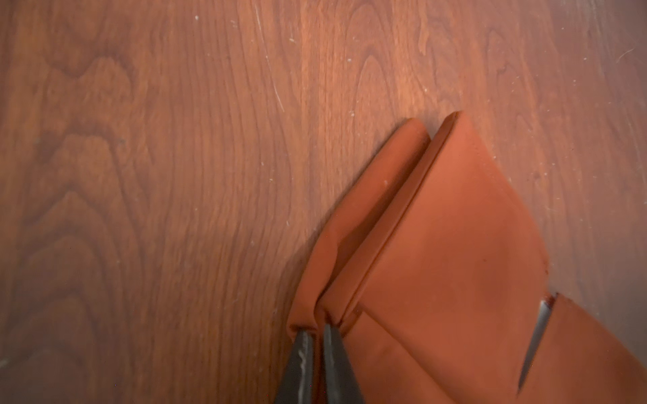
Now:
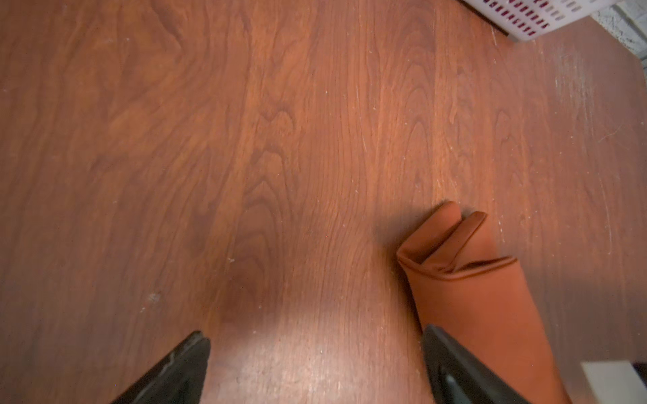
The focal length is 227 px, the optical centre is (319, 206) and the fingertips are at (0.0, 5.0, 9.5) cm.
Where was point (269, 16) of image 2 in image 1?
out of view
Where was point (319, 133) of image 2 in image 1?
[188, 90]
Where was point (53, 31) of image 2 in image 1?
out of view
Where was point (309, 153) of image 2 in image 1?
[171, 126]
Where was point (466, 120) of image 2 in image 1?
[444, 48]
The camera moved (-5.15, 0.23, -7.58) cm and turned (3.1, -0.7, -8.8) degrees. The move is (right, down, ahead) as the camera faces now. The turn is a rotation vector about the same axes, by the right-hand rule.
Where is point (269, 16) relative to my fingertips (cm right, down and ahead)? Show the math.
Match in image 1: out of view, so can't triangulate
Depth ≈ 18.4 cm
Right of the camera ≈ -4.0 cm
Down from the camera ≈ -14.5 cm
Offset = (right, down, depth) - fingertips = (-4.0, -14.5, 18.4) - (0.0, 5.0, 9.5) = (-4.0, -19.5, 8.9) cm
Between the fingers? no
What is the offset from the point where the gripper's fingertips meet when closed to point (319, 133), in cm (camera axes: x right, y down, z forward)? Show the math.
Match in image 1: (188, 90)
Lens distortion: small
Corrected for the turn = (188, 90) rotated by (-3.1, 0.7, 8.8) degrees = (213, 88)
Disparity in x = 213 - 319 = -106 px
Pixels from centre = 213 - 319 = -106 px
Depth = (focal length * move right - pixels from centre * move ahead) / disparity = (227 * (-5.15) - (-106) * (-7.58)) / (-106) = (-1169.05 - 803.48) / (-106) = -1972.53 / (-106) = 18.6 cm
Right of the camera ≈ 0.0 cm
Down from the camera ≈ -5.6 cm
Offset = (right, down, depth) - fingertips = (0.0, -5.6, 18.6) - (0.0, 5.0, 9.5) = (0.0, -10.6, 9.1) cm
Between the fingers? no
